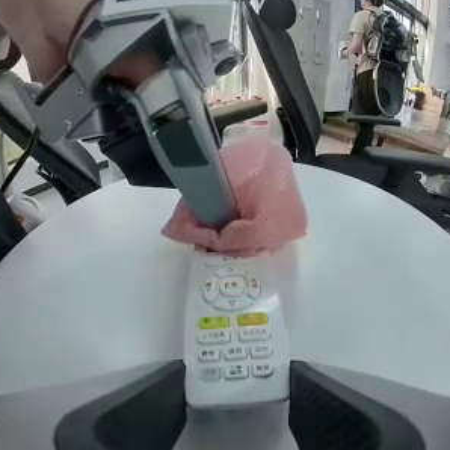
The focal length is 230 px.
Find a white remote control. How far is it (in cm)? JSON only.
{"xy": [234, 335], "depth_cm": 10.3}
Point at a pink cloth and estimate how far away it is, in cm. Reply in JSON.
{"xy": [258, 166], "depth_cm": 14.5}
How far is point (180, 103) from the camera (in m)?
0.105
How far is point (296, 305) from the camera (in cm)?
15.2
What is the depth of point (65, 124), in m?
0.113
